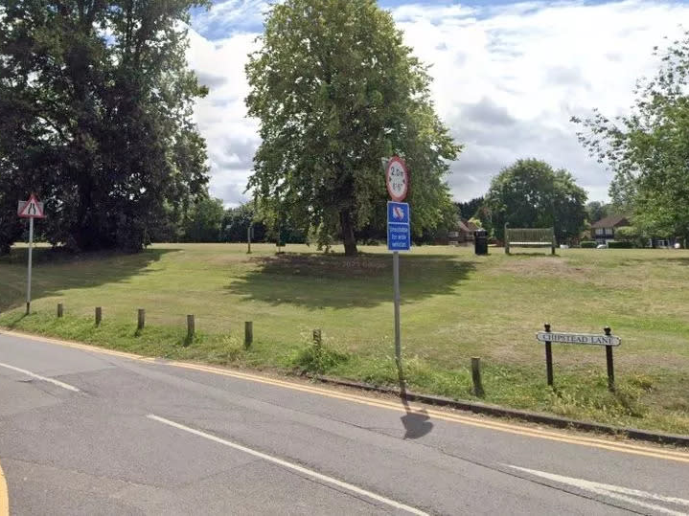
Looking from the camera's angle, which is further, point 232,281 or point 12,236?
point 12,236

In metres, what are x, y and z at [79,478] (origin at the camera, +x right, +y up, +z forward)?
(-2.73, -2.26, 5.54)

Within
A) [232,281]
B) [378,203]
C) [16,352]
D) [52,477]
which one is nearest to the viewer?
[52,477]

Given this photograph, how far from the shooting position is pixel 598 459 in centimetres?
632

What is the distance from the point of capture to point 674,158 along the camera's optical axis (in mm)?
29333

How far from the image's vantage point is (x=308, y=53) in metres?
29.8

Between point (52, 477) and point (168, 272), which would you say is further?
point (168, 272)

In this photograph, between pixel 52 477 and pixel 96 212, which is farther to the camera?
pixel 96 212

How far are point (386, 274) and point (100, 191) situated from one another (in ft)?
72.0

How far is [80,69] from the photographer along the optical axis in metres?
34.5

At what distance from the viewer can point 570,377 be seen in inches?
365

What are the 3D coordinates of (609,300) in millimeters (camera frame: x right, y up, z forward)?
(8525, -1354, 17647)

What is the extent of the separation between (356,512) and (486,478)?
1609 mm

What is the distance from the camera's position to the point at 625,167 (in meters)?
32.3

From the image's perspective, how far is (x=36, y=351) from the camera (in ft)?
41.9

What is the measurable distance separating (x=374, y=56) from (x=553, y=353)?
22400 mm

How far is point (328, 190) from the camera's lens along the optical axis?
28.6 metres

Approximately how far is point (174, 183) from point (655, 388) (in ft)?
113

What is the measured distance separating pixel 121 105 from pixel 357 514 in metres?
35.6

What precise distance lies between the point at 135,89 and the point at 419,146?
19.0 m

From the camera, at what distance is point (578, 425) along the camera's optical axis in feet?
24.8

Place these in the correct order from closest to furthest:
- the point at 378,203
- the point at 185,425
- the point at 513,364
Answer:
the point at 185,425, the point at 513,364, the point at 378,203

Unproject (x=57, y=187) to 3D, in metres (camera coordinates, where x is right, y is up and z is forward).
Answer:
(-18.56, 4.58, 34.85)
